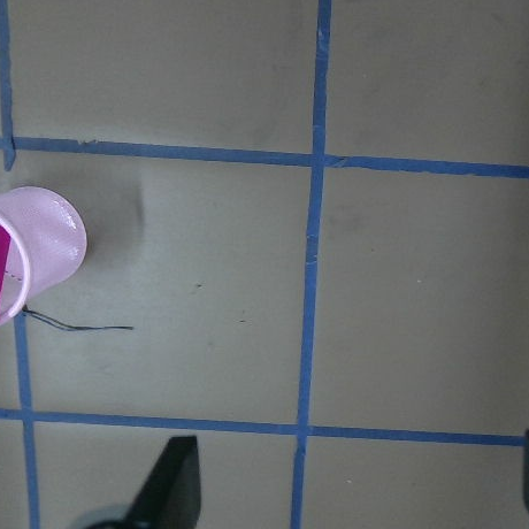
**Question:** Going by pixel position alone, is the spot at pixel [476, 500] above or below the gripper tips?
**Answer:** below

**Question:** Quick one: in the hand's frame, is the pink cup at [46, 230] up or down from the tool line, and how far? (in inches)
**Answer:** up: 1.9

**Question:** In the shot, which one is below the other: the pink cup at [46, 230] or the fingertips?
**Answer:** the fingertips

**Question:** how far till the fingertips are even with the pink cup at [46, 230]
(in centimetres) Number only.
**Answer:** 23.1

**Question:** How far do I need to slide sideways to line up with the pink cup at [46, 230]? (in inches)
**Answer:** left: 8.2

